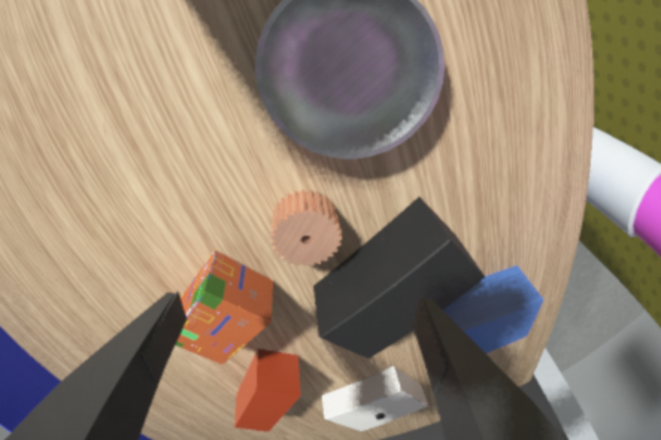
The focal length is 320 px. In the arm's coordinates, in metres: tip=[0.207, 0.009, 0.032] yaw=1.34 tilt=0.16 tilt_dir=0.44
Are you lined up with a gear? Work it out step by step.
Gear: at (305, 222)
Spot straight below the gripper: (292, 232)
Gap right in the picture ~ 0.007 m
Gap up in the picture ~ 0.007 m
Picture right, in the arm's axes = (cos(yaw), sin(yaw)) = (cos(1.34), sin(1.34)) = (0.229, 0.973)
Picture up, in the arm's axes = (-sin(yaw), cos(yaw)) = (-0.973, 0.229)
Move = gap right * picture right + gap up * picture up = 0.007 * (0.229, 0.973) + 0.007 * (-0.973, 0.229) = (-0.005, 0.008) m
Goal = tip + move = (0.207, 0.009) + (-0.005, 0.008) = (0.202, 0.017) m
Length of the move = sqrt((-0.005)**2 + 0.008**2) = 0.009 m
Lined up (within 0.02 m)? 0.009 < 0.02, so yes
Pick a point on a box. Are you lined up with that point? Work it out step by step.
Box: at (393, 281)
Spot straight below the gripper: (292, 232)
Gap right in the picture ~ 0.053 m
Gap up in the picture ~ -0.020 m
Picture right, in the arm's axes = (cos(yaw), sin(yaw)) = (cos(1.34), sin(1.34)) = (0.229, 0.973)
Picture up, in the arm's axes = (-sin(yaw), cos(yaw)) = (-0.973, 0.229)
Move = gap right * picture right + gap up * picture up = 0.053 * (0.229, 0.973) + (-0.020) * (-0.973, 0.229) = (0.032, 0.047) m
Goal = tip + move = (0.207, 0.009) + (0.032, 0.047) = (0.239, 0.056) m
Length of the move = sqrt(0.032**2 + 0.047**2) = 0.057 m
Lined up (within 0.02 m)? 0.057 >= 0.02, so no
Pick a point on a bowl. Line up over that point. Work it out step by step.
Bowl: at (349, 64)
Spot straight below the gripper: (292, 232)
Gap right in the picture ~ 0.031 m
Gap up in the picture ~ 0.086 m
Picture right, in the arm's axes = (cos(yaw), sin(yaw)) = (cos(1.34), sin(1.34)) = (0.229, 0.973)
Picture up, in the arm's axes = (-sin(yaw), cos(yaw)) = (-0.973, 0.229)
Move = gap right * picture right + gap up * picture up = 0.031 * (0.229, 0.973) + 0.086 * (-0.973, 0.229) = (-0.077, 0.050) m
Goal = tip + move = (0.207, 0.009) + (-0.077, 0.050) = (0.130, 0.059) m
Length of the move = sqrt((-0.077)**2 + 0.050**2) = 0.092 m
Lined up before moving (within 0.02 m)? 0.092 >= 0.02, so no
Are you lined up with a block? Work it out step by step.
Block: at (267, 391)
Spot straight below the gripper: (292, 232)
Gap right in the picture ~ -0.029 m
Gap up in the picture ~ -0.148 m
Picture right, in the arm's axes = (cos(yaw), sin(yaw)) = (cos(1.34), sin(1.34)) = (0.229, 0.973)
Picture up, in the arm's axes = (-sin(yaw), cos(yaw)) = (-0.973, 0.229)
Move = gap right * picture right + gap up * picture up = -0.029 * (0.229, 0.973) + (-0.148) * (-0.973, 0.229) = (0.137, -0.062) m
Goal = tip + move = (0.207, 0.009) + (0.137, -0.062) = (0.344, -0.053) m
Length of the move = sqrt(0.137**2 + (-0.062)**2) = 0.150 m
Lined up (within 0.02 m)? 0.150 >= 0.02, so no
